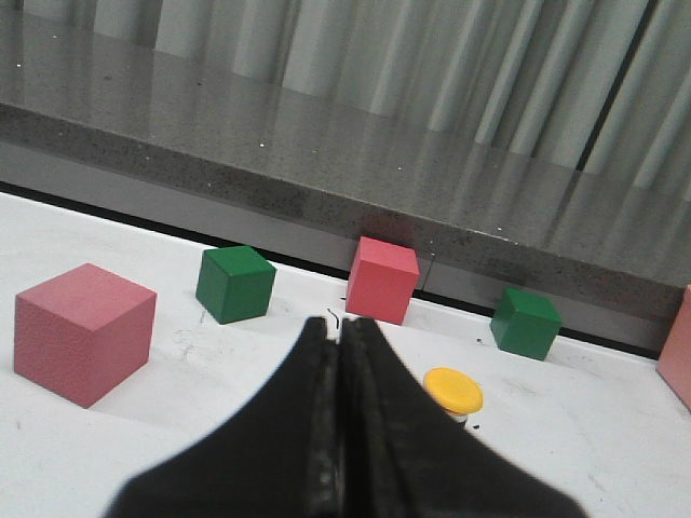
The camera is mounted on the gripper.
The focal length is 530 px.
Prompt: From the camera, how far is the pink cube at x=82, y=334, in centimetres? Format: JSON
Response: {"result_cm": 31.7}

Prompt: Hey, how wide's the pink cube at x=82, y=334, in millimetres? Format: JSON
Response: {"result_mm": 94}

